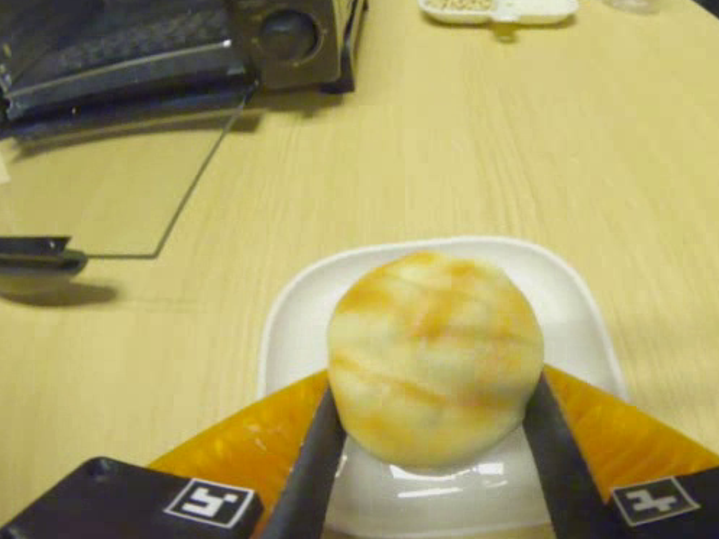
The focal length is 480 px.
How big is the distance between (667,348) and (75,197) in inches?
14.26

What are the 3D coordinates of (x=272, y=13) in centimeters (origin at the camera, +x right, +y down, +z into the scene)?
(-5.8, -16.9, 23.4)

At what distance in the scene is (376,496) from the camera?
0.145 m

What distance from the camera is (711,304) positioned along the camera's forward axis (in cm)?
16.2

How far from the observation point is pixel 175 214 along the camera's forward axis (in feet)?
0.808

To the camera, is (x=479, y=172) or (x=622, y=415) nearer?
(x=622, y=415)

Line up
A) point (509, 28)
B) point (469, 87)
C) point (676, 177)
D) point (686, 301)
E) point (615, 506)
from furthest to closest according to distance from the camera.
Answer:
point (509, 28)
point (469, 87)
point (676, 177)
point (686, 301)
point (615, 506)

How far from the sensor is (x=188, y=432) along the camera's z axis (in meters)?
0.177

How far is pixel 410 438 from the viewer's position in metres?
0.118

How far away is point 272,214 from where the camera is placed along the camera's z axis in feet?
0.793

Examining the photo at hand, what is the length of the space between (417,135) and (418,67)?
8.9cm

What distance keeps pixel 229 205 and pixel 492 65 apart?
0.214m

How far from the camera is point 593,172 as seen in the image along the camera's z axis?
8.62 inches

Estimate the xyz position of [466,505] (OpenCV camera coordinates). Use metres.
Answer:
(0.032, 0.094, 0.138)

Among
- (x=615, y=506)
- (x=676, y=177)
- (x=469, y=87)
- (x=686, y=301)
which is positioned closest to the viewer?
(x=615, y=506)

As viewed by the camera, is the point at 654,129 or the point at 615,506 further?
the point at 654,129

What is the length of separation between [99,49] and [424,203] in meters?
0.361

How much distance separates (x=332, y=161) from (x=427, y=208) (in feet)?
0.230

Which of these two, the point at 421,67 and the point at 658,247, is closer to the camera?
the point at 658,247

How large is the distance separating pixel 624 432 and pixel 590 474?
0.071ft

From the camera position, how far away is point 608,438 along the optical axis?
9.6 centimetres

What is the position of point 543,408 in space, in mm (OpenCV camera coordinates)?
(50, 47, 121)

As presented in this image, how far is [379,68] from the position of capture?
31.1 centimetres
